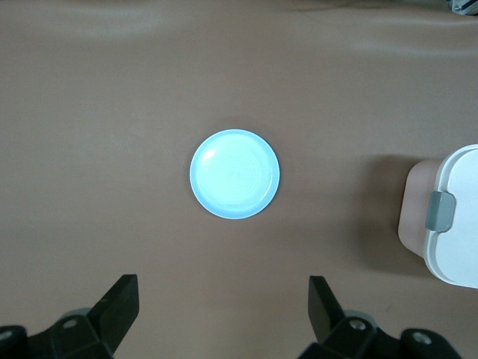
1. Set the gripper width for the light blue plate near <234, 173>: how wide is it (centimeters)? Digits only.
19
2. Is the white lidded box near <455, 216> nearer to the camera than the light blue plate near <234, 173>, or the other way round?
white lidded box
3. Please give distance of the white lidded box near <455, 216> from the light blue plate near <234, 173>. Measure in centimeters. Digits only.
40
